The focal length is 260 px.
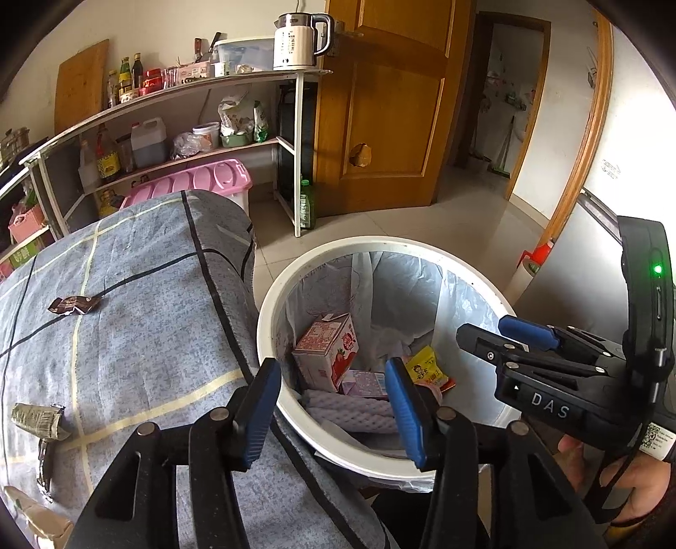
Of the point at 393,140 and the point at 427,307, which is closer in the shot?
the point at 427,307

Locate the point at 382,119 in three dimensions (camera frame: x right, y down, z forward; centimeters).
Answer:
(20.7, -73.7, 106.0)

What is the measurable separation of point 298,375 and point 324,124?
3.491 ft

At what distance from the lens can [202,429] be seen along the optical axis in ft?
0.196

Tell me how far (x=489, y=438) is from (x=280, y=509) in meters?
0.116

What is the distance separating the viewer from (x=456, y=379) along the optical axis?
10.15 inches

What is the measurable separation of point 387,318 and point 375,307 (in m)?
0.029

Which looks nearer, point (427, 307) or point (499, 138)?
point (427, 307)

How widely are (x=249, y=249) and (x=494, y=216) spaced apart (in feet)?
6.037

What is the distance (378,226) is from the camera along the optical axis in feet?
4.261

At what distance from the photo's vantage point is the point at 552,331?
0.476 feet

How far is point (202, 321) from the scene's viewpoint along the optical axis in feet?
0.603

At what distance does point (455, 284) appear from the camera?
0.916 feet

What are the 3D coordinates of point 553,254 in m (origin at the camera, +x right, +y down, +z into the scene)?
(0.532, -0.064, 0.482)

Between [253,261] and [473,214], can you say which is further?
[473,214]

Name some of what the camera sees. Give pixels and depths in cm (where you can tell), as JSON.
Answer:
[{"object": "dark candy wrapper", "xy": [74, 304]}, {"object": "pink strawberry carton", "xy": [327, 343], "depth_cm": 23.5}, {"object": "wooden door", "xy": [392, 105], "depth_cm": 102.3}, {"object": "yellow snack wrapper", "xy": [424, 365], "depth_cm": 26.3}, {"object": "crumpled printed wrapper", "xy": [37, 420]}, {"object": "green bottle", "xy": [306, 205], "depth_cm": 110.7}]

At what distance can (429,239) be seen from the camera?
1266 mm

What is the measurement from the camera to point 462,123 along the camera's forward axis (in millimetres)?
2171
